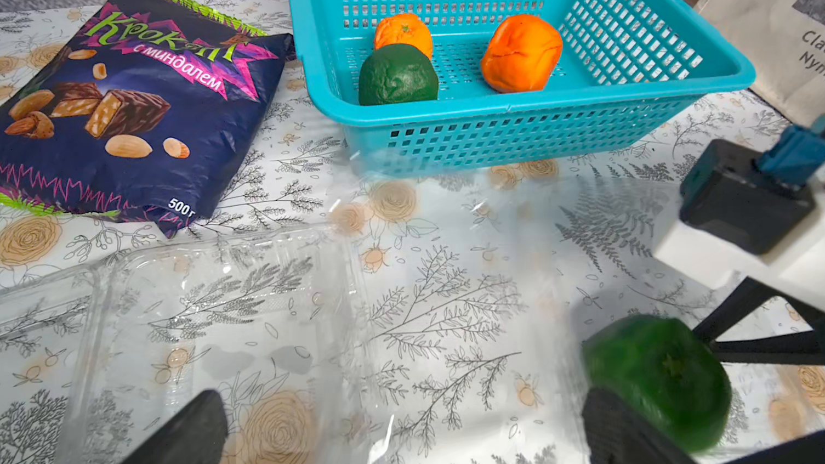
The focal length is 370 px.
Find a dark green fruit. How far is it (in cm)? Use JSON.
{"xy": [399, 78], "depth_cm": 29.3}
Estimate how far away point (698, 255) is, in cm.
13.9
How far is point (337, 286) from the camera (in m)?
0.263
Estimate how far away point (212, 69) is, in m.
0.288
